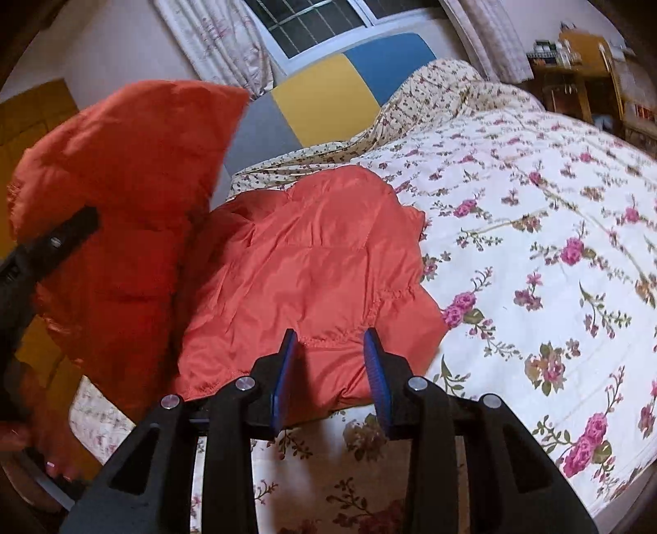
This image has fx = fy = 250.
Compare the depth of the surface at (384, 113) and the lifted orange puffer jacket seen at (304, 263). Which is farther?
Answer:
the surface at (384, 113)
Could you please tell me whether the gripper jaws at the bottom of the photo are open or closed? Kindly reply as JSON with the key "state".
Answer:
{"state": "open"}
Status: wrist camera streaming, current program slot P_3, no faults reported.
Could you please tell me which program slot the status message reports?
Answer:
Program slot P_3
What is the direct line distance between the lifted orange puffer jacket seen at (304, 263) and the floral bed seen at (534, 247) (cm)?
Answer:
17.0 centimeters
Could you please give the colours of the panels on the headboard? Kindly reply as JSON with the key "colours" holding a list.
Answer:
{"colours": ["blue", "yellow", "grey"]}
From the camera's point of view, is the surface at (485, 197) more than 40 centimeters away?
Answer:
no
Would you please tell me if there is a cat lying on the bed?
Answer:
No, there is no cat on the bed.
